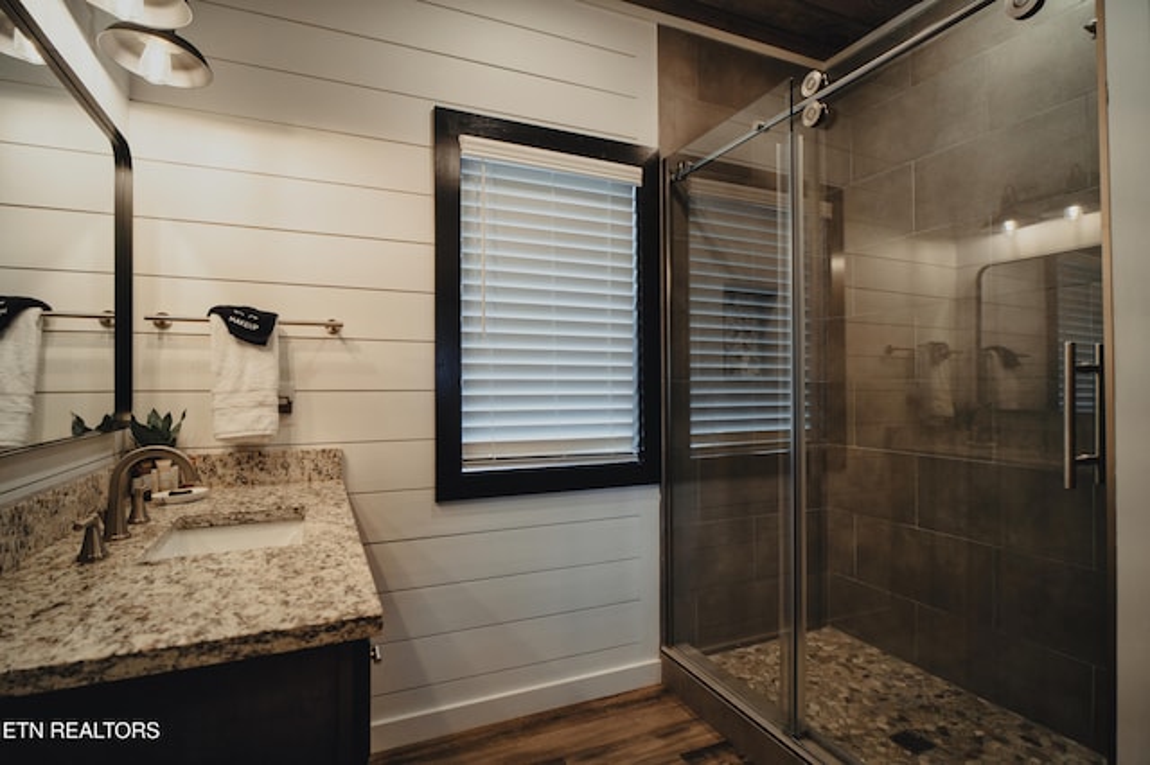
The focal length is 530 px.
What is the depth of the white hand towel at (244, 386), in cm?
153.7
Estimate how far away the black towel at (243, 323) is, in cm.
154.8
